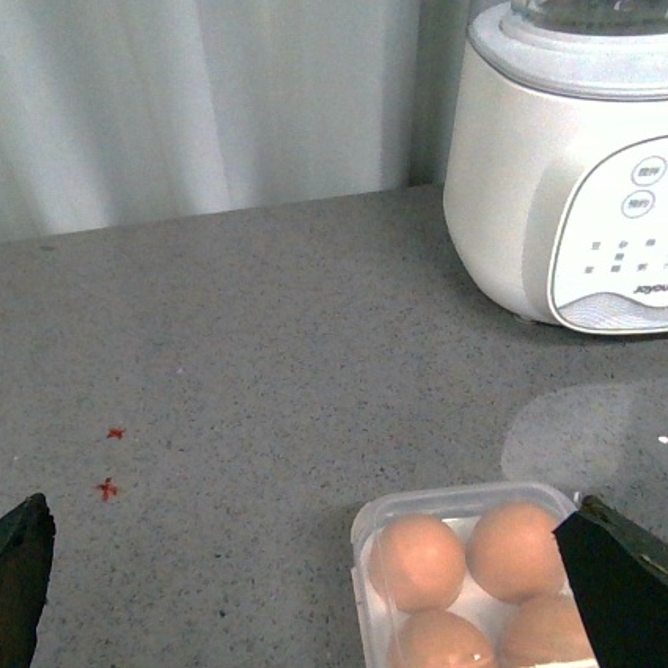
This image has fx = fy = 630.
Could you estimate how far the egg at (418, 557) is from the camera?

Roughly 26.2 cm

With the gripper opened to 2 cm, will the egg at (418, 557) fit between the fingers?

No

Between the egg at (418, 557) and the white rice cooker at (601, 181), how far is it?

Roughly 23.4 cm

